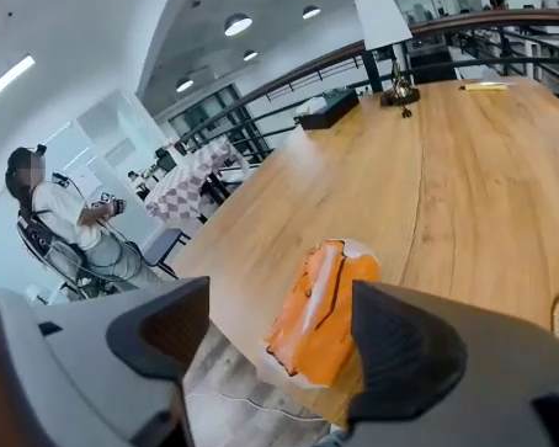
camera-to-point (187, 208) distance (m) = 1.39
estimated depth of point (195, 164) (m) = 1.42
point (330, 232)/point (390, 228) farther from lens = point (330, 232)
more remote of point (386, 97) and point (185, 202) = point (185, 202)
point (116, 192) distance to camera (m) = 2.56
